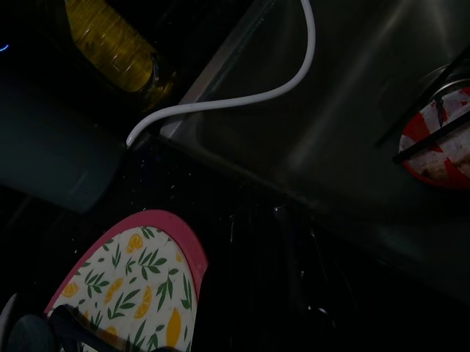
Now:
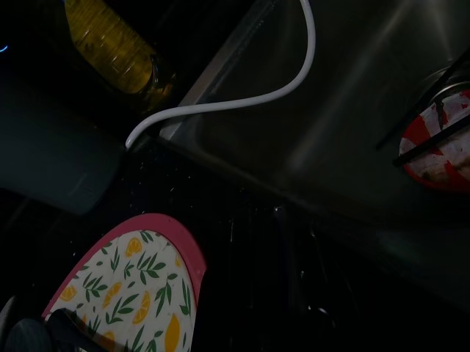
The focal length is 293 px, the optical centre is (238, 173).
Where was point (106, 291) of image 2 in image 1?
[108, 287]
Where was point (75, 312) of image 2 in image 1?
[77, 307]
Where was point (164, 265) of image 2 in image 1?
[165, 260]
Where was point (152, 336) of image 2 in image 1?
[153, 330]
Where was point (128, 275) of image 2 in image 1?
[129, 271]
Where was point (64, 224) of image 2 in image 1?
[66, 221]
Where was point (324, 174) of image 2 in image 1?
[324, 172]
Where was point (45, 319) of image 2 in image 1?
[48, 315]
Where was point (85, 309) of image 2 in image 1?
[87, 304]
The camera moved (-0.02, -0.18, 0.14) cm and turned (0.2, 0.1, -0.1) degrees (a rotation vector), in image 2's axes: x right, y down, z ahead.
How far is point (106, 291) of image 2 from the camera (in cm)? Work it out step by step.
Match in image 1: (108, 287)
Lens distortion: small
Corrected for the turn = (108, 287) rotated by (-0.2, -0.1, 0.1) degrees = (107, 288)
Parallax in y = 288 - 291 = -3 px, too small to triangulate
Depth by eye ≈ 20.6 cm
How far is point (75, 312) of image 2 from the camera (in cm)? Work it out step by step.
Match in image 1: (77, 307)
Lens distortion: small
Corrected for the turn = (77, 307) rotated by (-0.2, -0.1, 0.1) degrees = (76, 308)
Parallax in y = 308 - 312 = -4 px, too small to triangulate
Depth by eye ≈ 21.7 cm
